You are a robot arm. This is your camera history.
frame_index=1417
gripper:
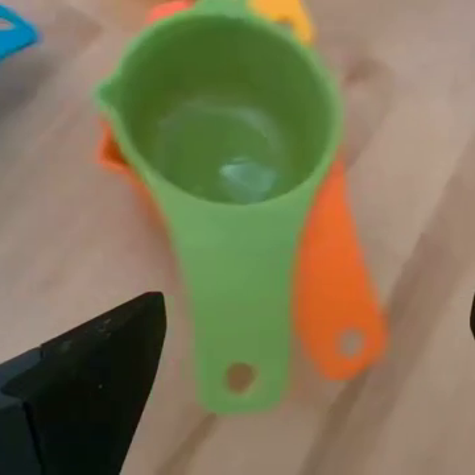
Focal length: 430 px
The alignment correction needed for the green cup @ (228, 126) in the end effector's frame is 1.4 in to the left and 1.5 in up.
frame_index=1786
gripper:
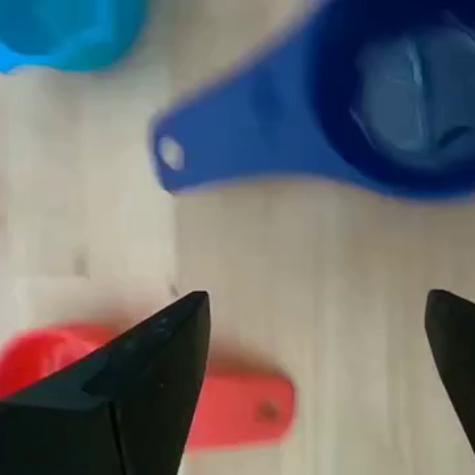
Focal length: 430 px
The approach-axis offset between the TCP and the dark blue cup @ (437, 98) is 2.7 in.
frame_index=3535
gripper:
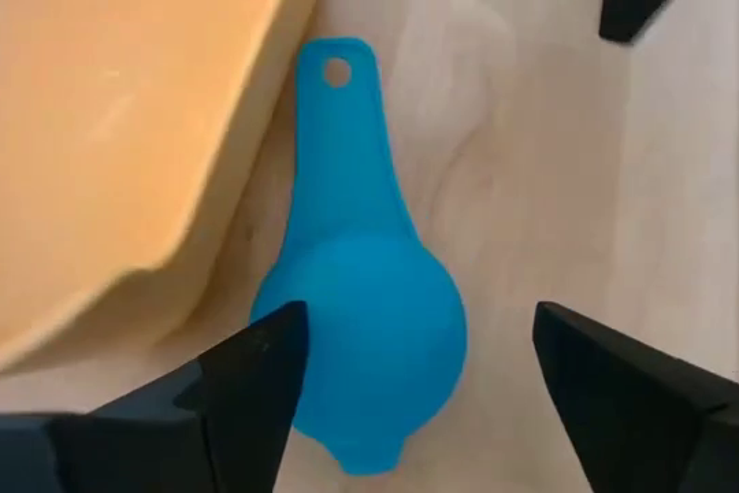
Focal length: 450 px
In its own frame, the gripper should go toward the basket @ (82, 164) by 4.3 in to the left and 1.3 in up.
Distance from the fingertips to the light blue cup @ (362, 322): 0.7 in.
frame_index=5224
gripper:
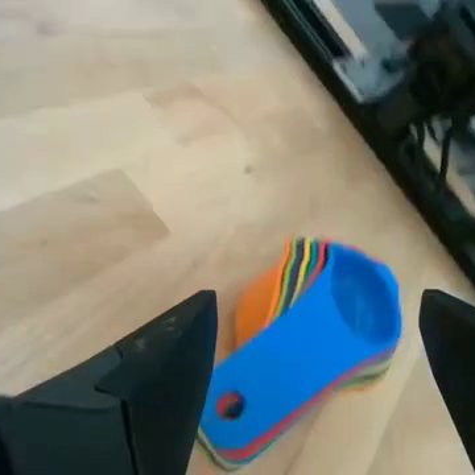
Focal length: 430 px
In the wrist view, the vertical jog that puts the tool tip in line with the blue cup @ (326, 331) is 1.9 in down.
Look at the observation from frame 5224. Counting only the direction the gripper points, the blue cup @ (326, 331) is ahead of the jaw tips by 2.8 in.
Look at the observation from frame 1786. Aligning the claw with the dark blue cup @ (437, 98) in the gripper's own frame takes 1.8 in to the right and 2.0 in up.
